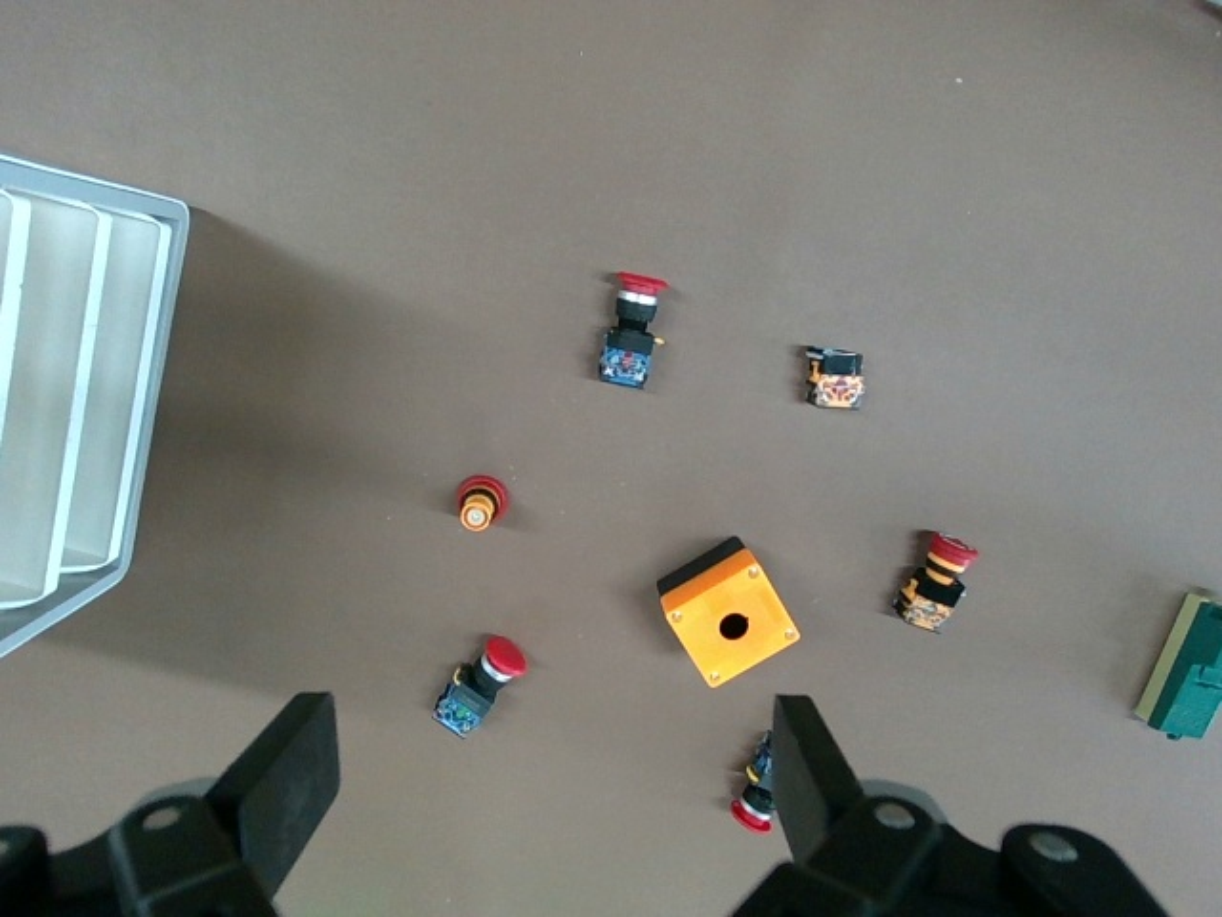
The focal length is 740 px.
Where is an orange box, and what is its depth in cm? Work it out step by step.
Pixel: (730, 610)
Endpoints: (694, 560), (755, 663)
Span in pixels = √((755 - 694)² + (663 - 560)²) = 120 px
True span ≈ 9.1 cm
Depth = focal length · true span / span in pixels = 740 · 9.1 / 120 = 56.1 cm
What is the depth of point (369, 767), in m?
0.61
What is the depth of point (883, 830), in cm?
10.3
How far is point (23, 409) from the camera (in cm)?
42.5
